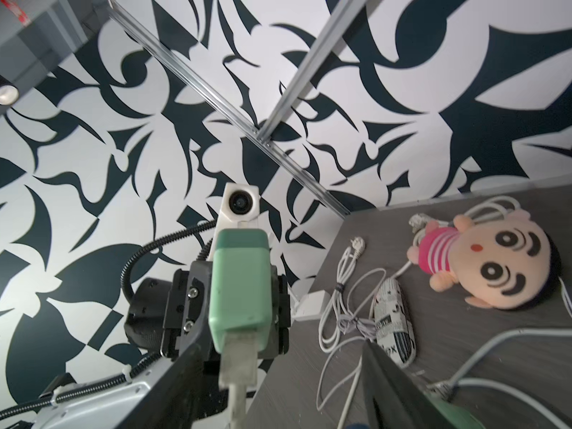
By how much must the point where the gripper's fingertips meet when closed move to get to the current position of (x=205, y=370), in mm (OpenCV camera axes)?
(-63, 61, 90)

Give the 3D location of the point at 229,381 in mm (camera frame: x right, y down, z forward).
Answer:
(-21, 57, 88)

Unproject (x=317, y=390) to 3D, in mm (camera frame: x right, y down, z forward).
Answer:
(68, 360, 522)

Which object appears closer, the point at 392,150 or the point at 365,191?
the point at 392,150

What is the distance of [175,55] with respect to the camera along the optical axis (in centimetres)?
71.4

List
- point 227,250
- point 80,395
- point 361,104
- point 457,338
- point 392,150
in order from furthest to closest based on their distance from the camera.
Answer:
1. point 392,150
2. point 361,104
3. point 457,338
4. point 80,395
5. point 227,250

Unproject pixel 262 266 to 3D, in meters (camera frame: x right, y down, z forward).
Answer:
(-0.010, 0.021, 0.105)

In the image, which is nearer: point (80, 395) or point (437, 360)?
point (80, 395)

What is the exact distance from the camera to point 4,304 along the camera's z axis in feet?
1.84

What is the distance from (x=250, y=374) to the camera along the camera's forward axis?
89 millimetres

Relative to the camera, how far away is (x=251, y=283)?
0.330 ft

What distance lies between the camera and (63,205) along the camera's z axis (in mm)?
617

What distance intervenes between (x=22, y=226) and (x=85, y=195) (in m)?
0.15

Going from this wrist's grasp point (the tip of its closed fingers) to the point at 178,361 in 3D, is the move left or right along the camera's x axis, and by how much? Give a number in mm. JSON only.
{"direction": "left", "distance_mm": 38}

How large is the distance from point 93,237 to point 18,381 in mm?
339

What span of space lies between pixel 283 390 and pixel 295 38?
74.7 centimetres

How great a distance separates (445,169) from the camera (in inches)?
20.18

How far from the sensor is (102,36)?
67.9 cm

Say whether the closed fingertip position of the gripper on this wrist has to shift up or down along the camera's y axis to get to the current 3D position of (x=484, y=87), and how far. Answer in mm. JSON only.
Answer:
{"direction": "up", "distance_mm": 228}

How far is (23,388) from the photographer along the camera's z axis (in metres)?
0.56

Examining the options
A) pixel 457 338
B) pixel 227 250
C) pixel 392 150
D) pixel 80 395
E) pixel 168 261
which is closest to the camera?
pixel 227 250

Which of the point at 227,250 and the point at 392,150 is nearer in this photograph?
the point at 227,250

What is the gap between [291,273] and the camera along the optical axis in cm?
82.7

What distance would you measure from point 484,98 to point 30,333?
1.04m

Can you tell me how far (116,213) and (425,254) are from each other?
74.8 cm

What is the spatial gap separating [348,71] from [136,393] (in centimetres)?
56.5

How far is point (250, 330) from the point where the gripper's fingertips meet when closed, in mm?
17
